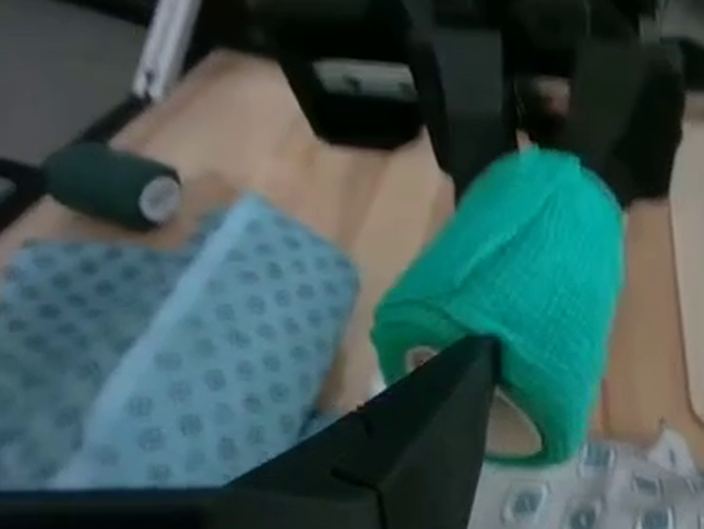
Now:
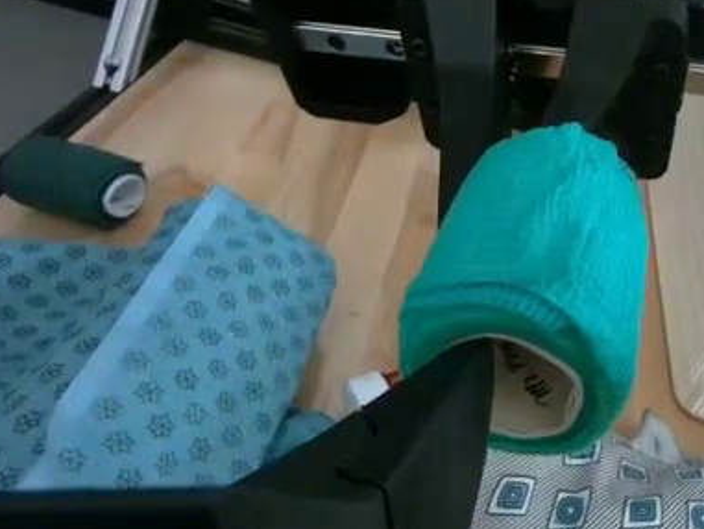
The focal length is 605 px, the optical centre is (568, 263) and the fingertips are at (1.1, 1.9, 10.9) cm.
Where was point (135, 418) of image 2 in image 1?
[167, 417]
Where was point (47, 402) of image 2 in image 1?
[84, 399]
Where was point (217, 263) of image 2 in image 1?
[246, 268]
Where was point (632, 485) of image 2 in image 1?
[645, 496]
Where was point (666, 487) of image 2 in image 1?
[678, 499]
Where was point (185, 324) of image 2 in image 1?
[216, 326]
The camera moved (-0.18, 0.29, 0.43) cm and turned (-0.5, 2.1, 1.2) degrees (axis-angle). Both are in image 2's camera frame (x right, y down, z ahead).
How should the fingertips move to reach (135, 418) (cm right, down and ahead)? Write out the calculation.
Match in image 1: (167, 417)
Lens distortion: small
Without the rotation = (167, 417) rotated by (0.5, -2.1, -1.2) degrees = (139, 424)
Parallax in y = 424 - 418 = 6 px, too small to triangulate
Estimated depth ≈ 22.5 cm
Right of the camera ≈ -16.4 cm
Down from the camera ≈ 5.9 cm
Offset = (right, down, depth) - fingertips = (-16.4, 5.9, 22.5) - (1.1, 1.9, 10.9) = (-17.5, 4.0, 11.6) cm
Between the fingers? no
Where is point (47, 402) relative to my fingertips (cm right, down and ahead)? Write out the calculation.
Match in image 1: (84, 399)
Lens distortion: small
Without the rotation = (84, 399) rotated by (0.5, -2.1, -1.2) degrees = (51, 408)
Parallax in y = 408 - 402 = 6 px, too small to triangulate
Estimated depth ≈ 21.4 cm
Right of the camera ≈ -18.8 cm
Down from the camera ≈ 5.0 cm
Offset = (right, down, depth) - fingertips = (-18.8, 5.0, 21.4) - (1.1, 1.9, 10.9) = (-19.9, 3.1, 10.5) cm
Between the fingers? no
